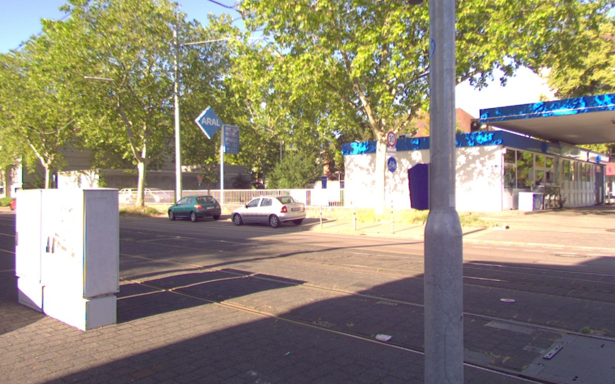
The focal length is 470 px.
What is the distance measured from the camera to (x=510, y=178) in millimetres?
23505

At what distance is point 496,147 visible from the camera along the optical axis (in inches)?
892

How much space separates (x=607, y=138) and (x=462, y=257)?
26.2 meters

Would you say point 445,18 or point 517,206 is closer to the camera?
point 445,18

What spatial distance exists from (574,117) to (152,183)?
40.0 m

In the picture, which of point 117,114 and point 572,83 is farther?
point 572,83

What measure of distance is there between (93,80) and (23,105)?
14716 millimetres

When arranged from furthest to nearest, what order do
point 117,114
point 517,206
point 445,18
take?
point 117,114
point 517,206
point 445,18

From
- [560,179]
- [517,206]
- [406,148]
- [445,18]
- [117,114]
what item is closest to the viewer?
[445,18]

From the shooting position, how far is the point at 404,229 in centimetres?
1850

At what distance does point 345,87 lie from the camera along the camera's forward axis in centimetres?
2277

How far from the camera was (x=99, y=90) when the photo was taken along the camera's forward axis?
96.6 feet

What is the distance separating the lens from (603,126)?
24.8 meters

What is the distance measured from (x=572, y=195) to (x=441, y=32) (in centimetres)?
3505

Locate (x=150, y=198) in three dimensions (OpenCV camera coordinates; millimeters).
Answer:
(-12118, 521, 36878)

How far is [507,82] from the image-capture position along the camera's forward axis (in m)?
20.4

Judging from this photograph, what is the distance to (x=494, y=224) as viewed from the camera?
57.6 ft

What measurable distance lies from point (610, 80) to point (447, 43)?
55151 mm

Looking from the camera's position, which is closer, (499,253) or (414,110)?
(499,253)

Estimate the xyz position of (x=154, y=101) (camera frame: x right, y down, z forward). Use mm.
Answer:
(-11988, -6859, 37096)

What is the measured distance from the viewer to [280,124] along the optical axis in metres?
60.5

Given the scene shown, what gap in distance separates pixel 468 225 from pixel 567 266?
9.72m

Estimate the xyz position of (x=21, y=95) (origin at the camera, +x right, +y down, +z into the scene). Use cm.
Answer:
(-2348, -773, 3910)
